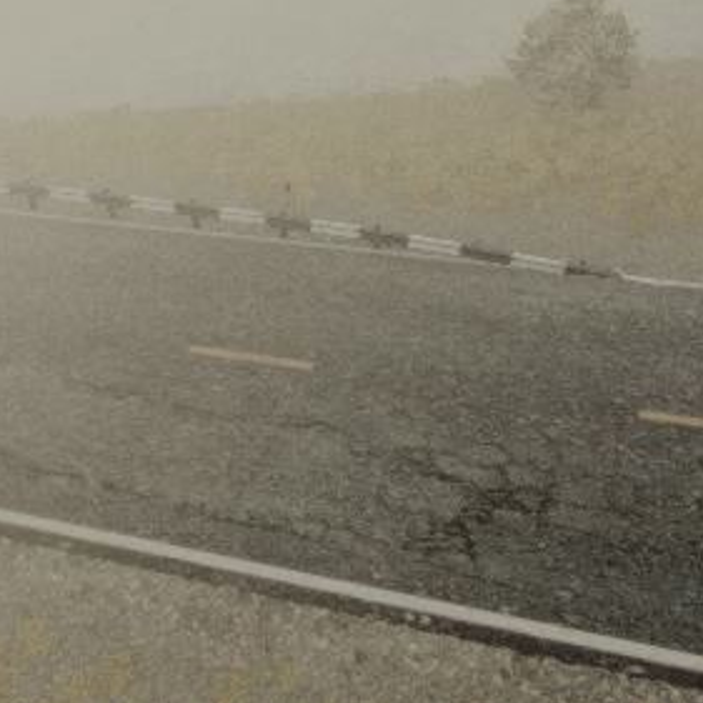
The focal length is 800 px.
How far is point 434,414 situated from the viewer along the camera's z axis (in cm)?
1268

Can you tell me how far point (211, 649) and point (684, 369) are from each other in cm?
822

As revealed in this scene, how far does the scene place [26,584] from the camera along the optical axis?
11.3 m

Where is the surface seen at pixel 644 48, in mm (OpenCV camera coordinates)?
(9490, -9844, 24627)

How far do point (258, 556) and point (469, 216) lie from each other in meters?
9.10

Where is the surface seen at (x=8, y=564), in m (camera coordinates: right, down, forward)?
(-4.63, 2.76, 11.47)

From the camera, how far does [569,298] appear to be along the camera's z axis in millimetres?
14650

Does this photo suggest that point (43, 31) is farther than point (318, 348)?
Yes

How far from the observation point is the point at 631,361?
43.7ft

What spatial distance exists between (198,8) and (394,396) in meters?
23.9

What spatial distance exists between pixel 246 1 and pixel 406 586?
89.0ft

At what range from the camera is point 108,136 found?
20.9m

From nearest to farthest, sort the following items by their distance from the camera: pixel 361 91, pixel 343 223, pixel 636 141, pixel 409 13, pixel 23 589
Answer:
1. pixel 23 589
2. pixel 343 223
3. pixel 636 141
4. pixel 361 91
5. pixel 409 13

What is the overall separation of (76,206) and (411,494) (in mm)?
11235

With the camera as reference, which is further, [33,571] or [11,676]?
[33,571]

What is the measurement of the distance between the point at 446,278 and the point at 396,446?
427cm

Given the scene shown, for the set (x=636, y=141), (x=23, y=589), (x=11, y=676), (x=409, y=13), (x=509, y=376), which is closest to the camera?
(x=11, y=676)

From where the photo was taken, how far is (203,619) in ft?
35.3

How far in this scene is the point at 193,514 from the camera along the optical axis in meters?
11.7

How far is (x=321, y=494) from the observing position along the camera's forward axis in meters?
11.8

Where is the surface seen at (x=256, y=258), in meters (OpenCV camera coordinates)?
(-1.92, -1.95, 16.09)

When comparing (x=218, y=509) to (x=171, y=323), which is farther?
(x=171, y=323)

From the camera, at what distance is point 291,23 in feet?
93.6
